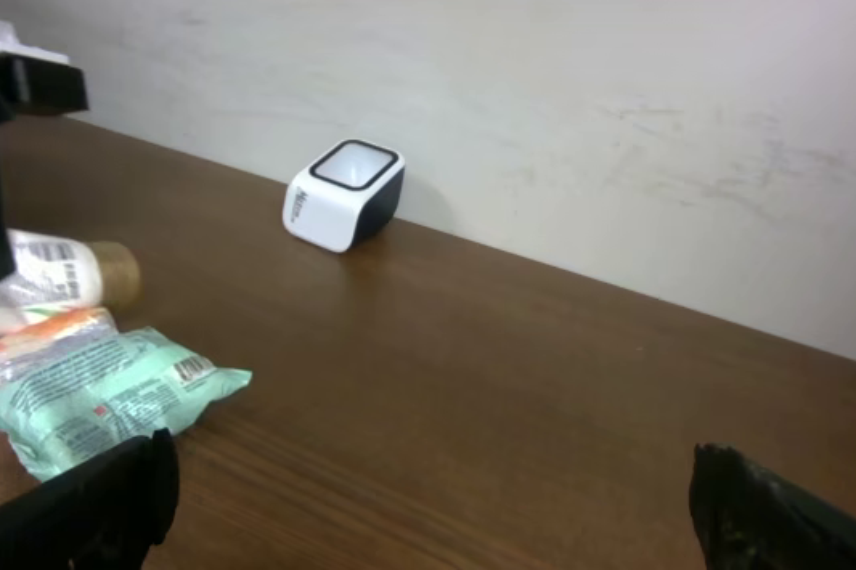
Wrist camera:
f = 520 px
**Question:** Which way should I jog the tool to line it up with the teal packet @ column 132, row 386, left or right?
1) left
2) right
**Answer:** 1) left

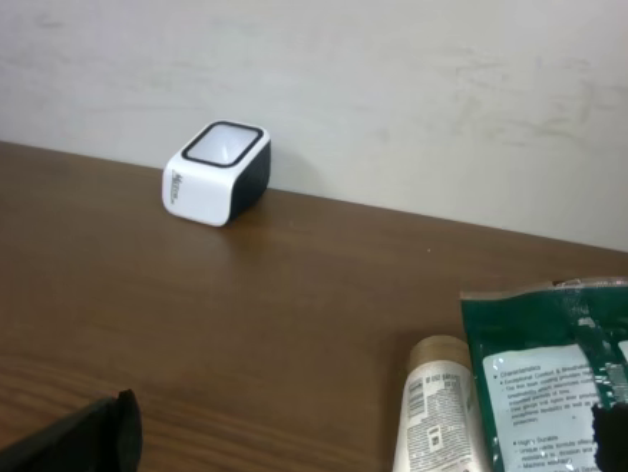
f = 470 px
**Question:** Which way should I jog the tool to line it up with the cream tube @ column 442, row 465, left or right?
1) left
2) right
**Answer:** 2) right

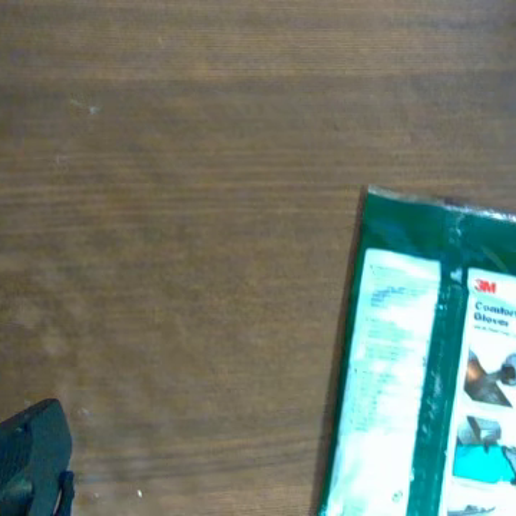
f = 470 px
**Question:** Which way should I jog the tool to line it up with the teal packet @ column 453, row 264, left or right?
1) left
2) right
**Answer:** 2) right

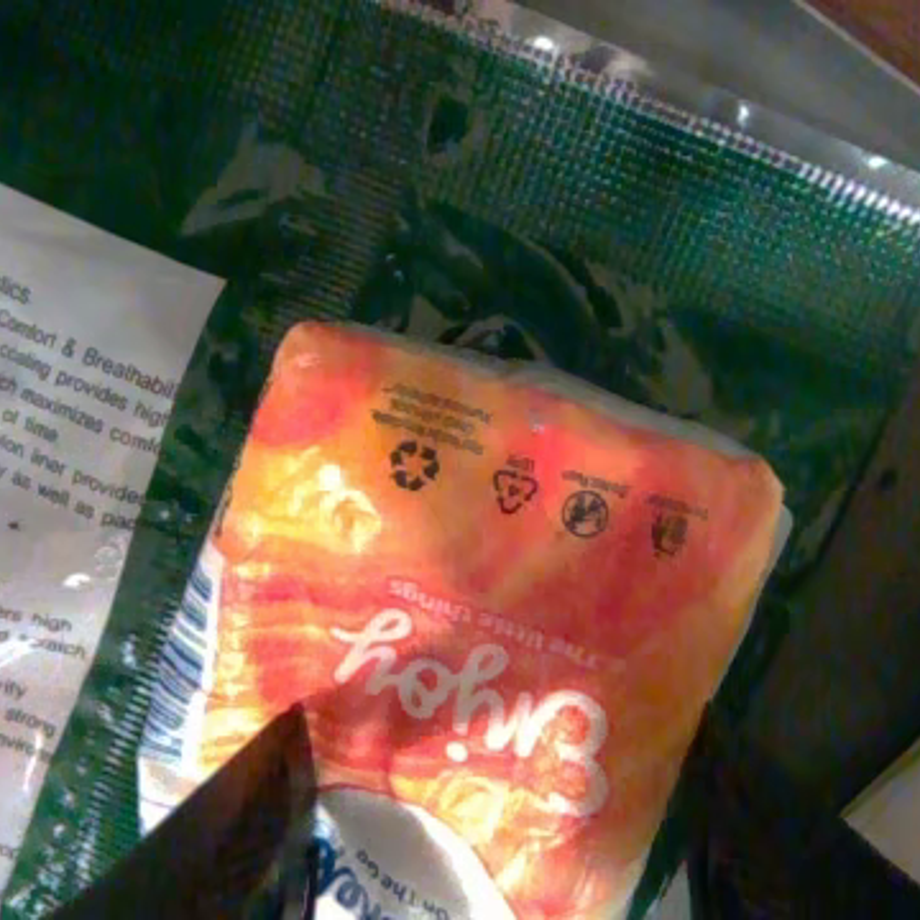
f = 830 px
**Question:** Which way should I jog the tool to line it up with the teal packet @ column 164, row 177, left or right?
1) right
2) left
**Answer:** 2) left

